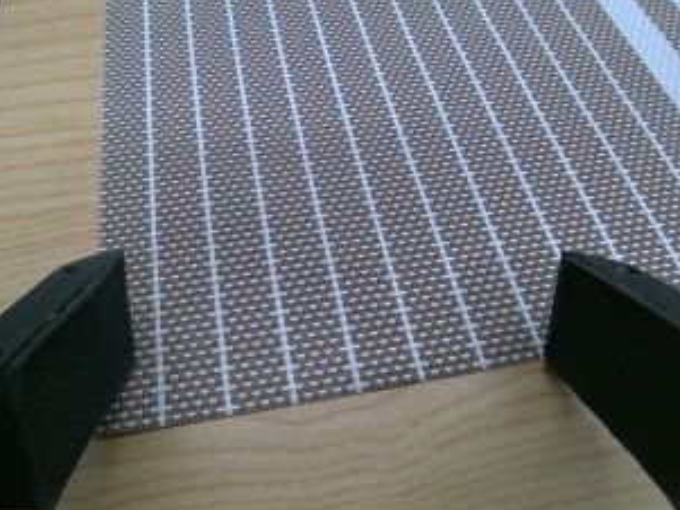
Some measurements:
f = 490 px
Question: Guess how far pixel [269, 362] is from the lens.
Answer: ~9.8 centimetres

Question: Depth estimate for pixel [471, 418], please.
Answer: ~9.7 centimetres

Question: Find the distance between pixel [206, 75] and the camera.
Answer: ~13.4 centimetres

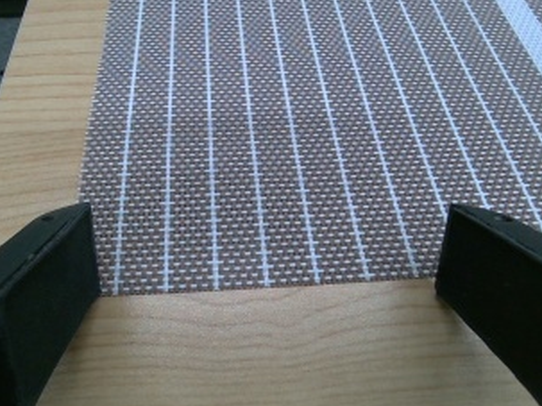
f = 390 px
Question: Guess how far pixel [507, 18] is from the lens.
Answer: ~15.5 centimetres

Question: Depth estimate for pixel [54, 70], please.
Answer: ~12.9 centimetres

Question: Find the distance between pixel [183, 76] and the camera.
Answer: ~13.1 centimetres

